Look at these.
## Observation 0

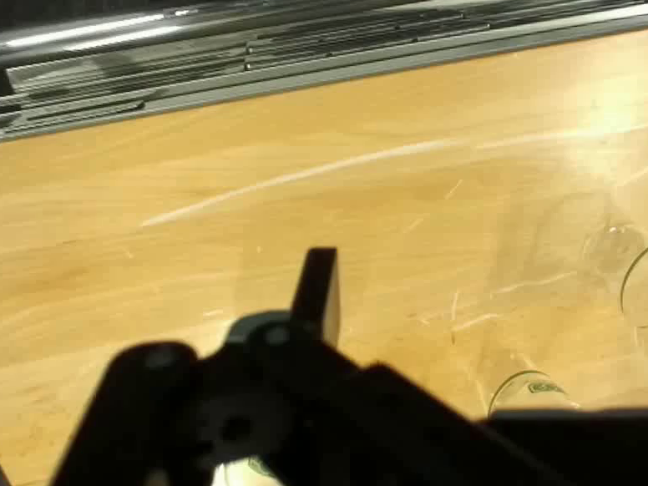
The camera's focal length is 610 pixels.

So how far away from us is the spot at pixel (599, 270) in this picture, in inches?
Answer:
19.0 inches
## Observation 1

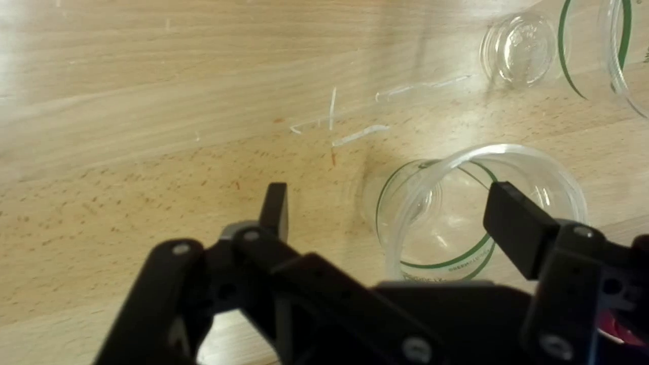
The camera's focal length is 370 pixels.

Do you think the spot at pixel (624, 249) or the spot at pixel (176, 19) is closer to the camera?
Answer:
the spot at pixel (624, 249)
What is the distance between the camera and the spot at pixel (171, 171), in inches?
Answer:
9.4 inches
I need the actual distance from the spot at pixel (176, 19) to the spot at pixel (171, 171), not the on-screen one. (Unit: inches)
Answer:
3.7 inches
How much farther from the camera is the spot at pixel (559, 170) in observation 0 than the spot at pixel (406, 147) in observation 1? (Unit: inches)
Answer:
7.8 inches
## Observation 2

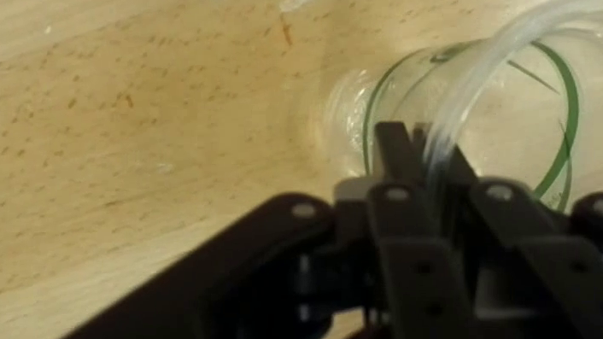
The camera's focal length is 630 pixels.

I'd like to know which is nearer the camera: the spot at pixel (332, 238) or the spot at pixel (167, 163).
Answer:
the spot at pixel (332, 238)
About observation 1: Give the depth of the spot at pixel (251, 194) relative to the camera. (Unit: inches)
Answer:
9.8 inches
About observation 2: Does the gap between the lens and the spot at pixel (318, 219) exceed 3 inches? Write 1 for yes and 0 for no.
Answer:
1
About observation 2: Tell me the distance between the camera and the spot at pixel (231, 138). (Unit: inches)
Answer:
10.0 inches
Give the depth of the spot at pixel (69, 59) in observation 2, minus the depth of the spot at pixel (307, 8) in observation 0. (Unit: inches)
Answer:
-8.7 inches
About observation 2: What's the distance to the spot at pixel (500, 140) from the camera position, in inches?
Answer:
10.2 inches
